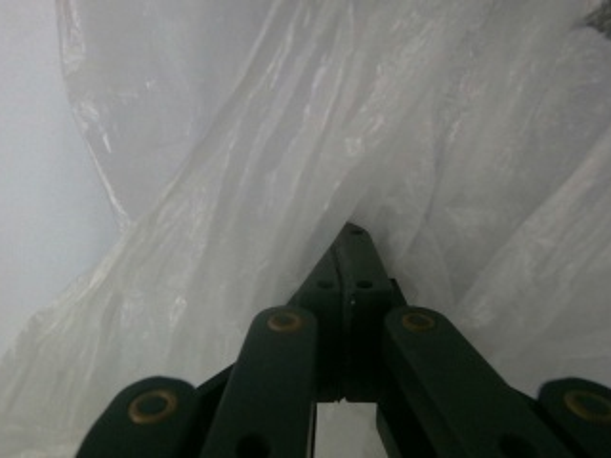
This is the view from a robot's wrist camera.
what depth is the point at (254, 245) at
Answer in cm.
13.1
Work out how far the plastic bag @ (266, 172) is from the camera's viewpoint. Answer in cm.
12.7
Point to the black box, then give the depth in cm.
No black box in view
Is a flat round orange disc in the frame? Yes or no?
No
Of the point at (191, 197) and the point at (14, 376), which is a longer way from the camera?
point at (14, 376)
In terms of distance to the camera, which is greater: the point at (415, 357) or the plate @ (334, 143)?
Plate not found
